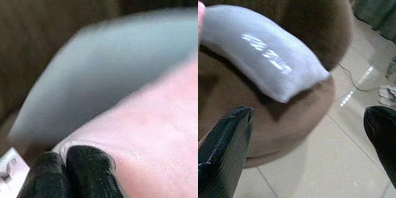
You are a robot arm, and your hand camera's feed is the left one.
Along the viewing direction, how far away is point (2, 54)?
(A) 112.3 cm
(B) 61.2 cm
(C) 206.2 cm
B
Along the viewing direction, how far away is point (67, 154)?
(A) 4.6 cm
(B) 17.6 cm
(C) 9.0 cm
C
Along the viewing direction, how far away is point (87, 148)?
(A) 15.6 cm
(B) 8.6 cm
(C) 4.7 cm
B
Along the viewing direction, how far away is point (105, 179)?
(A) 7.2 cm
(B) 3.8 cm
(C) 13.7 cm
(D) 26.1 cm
A
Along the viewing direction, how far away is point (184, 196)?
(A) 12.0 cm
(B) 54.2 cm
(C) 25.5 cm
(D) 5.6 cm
A
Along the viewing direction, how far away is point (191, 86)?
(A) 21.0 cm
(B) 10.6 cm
A
